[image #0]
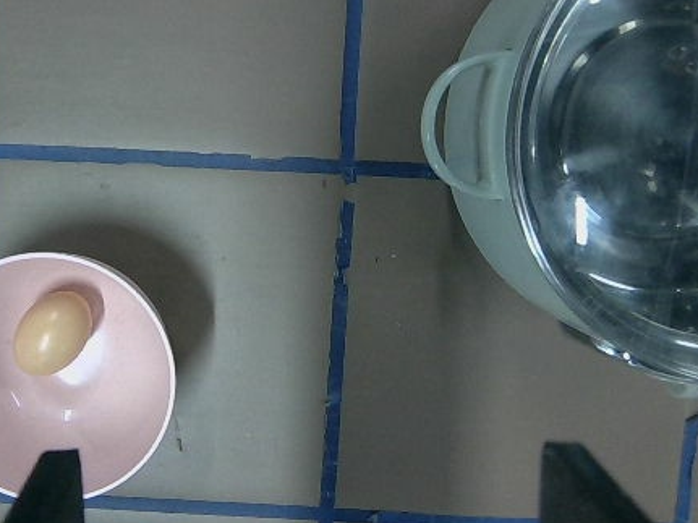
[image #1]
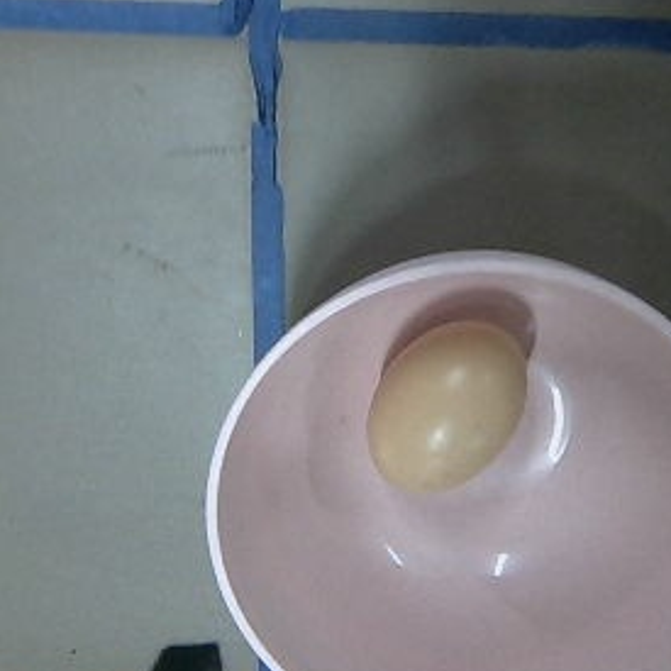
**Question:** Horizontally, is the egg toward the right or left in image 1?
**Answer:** right

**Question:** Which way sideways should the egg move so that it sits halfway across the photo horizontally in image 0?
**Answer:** right

